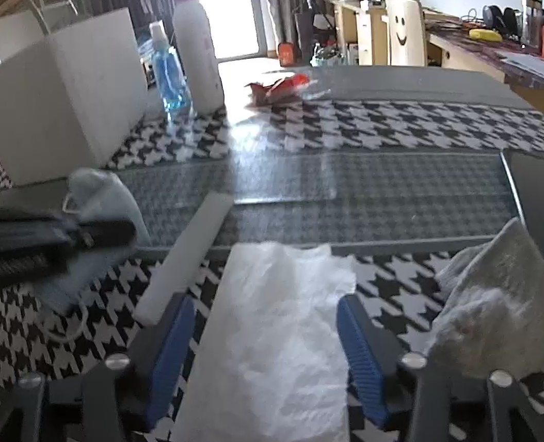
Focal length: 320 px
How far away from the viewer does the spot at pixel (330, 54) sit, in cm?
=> Roughly 226.0 cm.
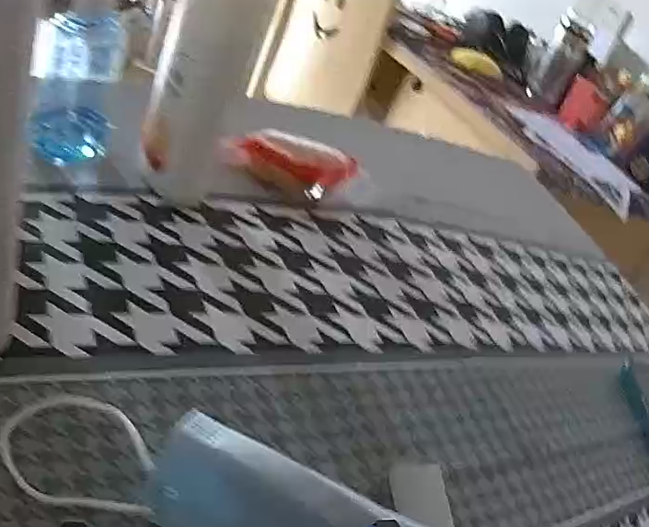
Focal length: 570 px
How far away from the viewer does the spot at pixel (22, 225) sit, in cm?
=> Roughly 26.1 cm.
